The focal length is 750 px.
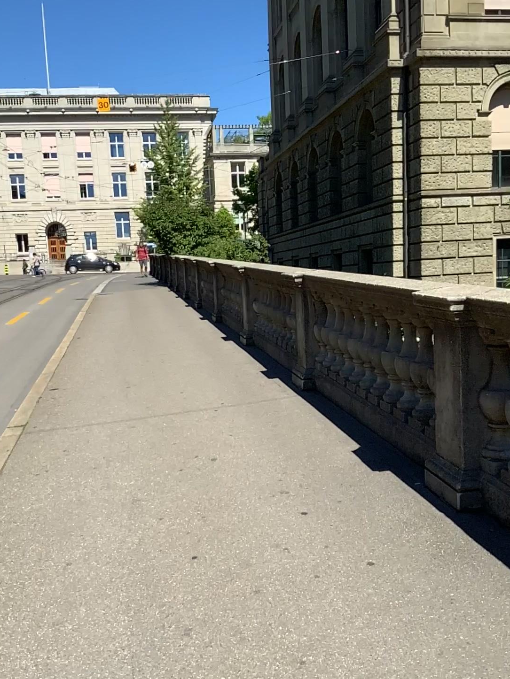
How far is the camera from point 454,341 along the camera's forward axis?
3.73 metres

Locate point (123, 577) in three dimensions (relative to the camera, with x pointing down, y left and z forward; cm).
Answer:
(102, 56, 316)

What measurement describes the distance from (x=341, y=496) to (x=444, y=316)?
106cm

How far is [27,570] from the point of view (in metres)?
3.28

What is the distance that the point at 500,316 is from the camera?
10.7 feet

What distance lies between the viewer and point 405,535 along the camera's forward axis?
133 inches

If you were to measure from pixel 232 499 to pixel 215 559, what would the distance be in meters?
0.67

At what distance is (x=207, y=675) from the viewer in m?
2.40

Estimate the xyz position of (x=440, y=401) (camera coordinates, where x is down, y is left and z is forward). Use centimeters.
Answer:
(32, -95, 385)

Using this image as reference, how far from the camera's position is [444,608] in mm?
2721

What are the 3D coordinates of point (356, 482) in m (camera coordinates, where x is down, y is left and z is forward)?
(0.79, -0.56, 4.14)

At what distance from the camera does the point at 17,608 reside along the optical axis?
2.95m

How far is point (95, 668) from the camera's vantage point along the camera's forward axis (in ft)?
8.14

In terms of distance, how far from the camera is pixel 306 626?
2.66m
